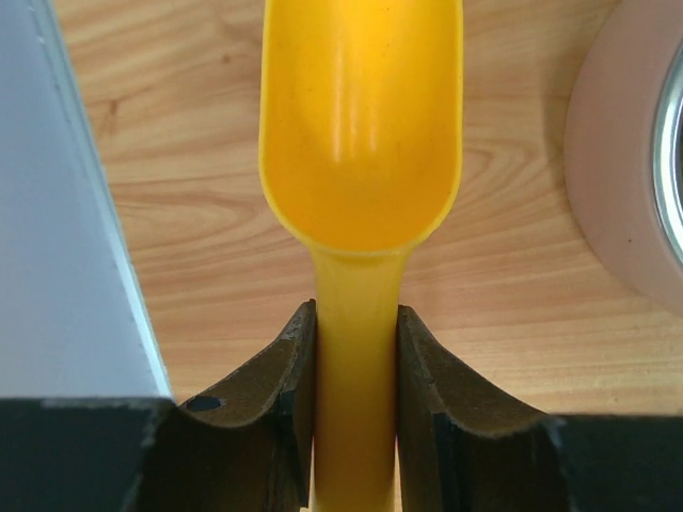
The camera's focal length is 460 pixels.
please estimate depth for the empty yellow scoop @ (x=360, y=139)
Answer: 4.9 inches
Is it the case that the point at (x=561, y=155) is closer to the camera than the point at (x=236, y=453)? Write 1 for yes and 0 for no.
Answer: 0
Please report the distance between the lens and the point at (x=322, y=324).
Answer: 4.9 inches
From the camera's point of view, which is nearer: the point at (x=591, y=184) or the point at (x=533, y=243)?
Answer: the point at (x=591, y=184)
